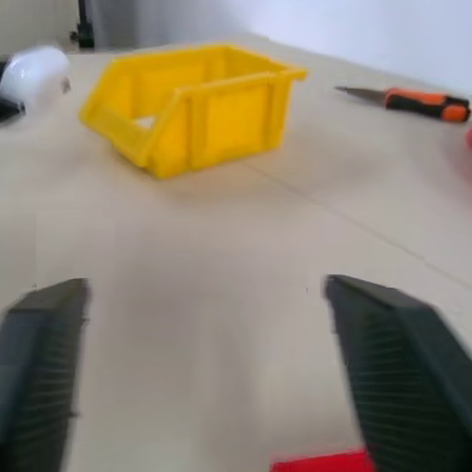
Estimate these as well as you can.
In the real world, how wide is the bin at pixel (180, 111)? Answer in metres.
0.199 meters

